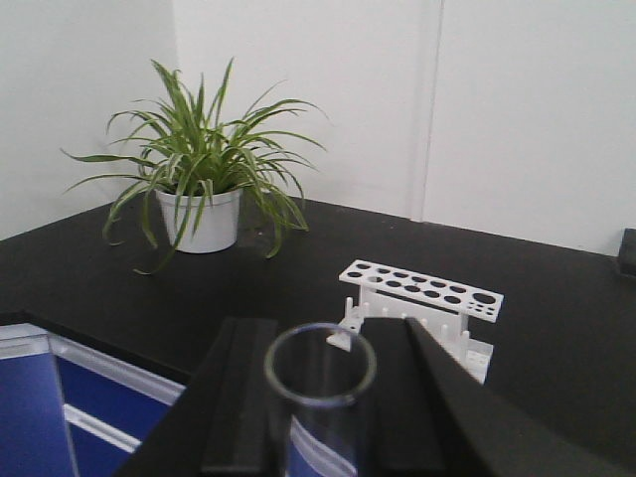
Q1. I'd like the distance from the camera to point 523,175.
a: 1081 millimetres
b: 1993 millimetres
A1. a: 1081 millimetres

Q2. I'd like the distance from the camera to point 403,196.
a: 1224 millimetres
b: 539 millimetres
c: 812 millimetres
A2. a: 1224 millimetres

Q3. I'd like the distance from the camera to point 527,198.
a: 1093 millimetres
b: 760 millimetres
A3. a: 1093 millimetres

Q4. I'd like the distance from the camera to point 271,84.
a: 1295 millimetres
b: 598 millimetres
c: 276 millimetres
A4. a: 1295 millimetres

Q5. I'd like the distance from the camera to point 344,190.
a: 1296 millimetres
b: 2186 millimetres
A5. a: 1296 millimetres

Q6. I'd like the distance from the camera to point 53,339.
a: 3968 millimetres
b: 410 millimetres
c: 874 millimetres
d: 1863 millimetres
A6. c: 874 millimetres

